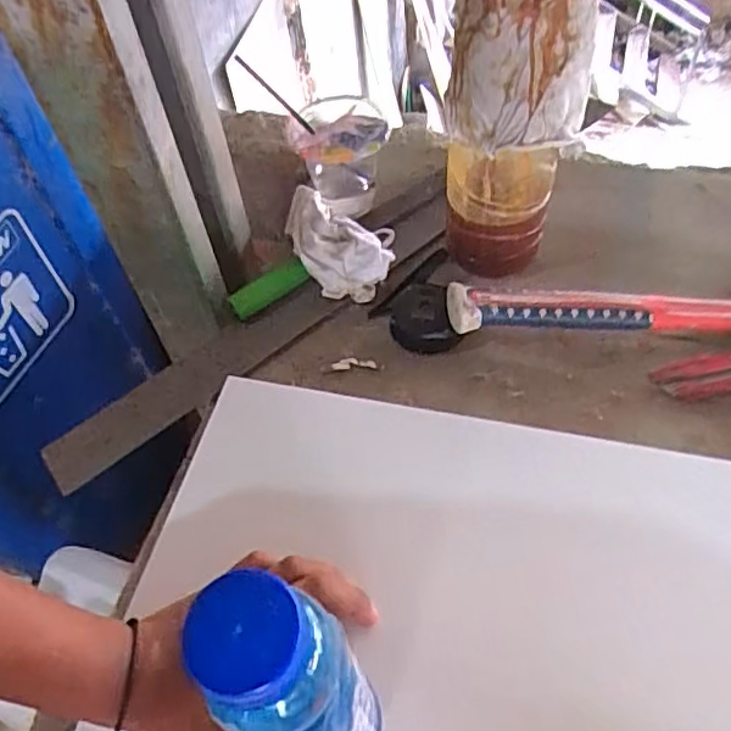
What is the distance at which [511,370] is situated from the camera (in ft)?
1.896

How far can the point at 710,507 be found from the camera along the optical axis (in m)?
0.444

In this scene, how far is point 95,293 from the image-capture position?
1032 millimetres

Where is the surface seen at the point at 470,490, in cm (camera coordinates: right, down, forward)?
(7.0, 8.3, 46.5)

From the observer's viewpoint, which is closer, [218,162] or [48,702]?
[48,702]

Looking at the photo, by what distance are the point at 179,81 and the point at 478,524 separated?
0.378 m

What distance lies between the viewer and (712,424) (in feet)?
1.765

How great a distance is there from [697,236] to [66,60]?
0.542m

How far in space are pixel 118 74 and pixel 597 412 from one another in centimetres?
42.7

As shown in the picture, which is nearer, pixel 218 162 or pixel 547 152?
pixel 547 152

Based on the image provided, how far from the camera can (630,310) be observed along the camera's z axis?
0.545 meters

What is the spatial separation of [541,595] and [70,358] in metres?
0.820

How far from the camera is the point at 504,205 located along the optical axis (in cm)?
53.7

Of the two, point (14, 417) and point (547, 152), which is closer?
point (547, 152)

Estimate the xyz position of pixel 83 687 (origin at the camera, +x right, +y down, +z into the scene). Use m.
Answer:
(-0.148, 0.169, 0.363)

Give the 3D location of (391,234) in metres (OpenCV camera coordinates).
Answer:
(0.025, -0.127, 0.659)

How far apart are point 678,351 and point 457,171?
0.757 feet

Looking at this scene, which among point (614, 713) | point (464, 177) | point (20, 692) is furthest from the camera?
point (464, 177)

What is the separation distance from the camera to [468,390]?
0.564m

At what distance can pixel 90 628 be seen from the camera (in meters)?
0.379

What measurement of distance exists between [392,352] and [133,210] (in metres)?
0.242

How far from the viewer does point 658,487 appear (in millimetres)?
454

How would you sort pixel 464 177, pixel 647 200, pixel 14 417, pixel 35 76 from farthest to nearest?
pixel 14 417 → pixel 647 200 → pixel 464 177 → pixel 35 76
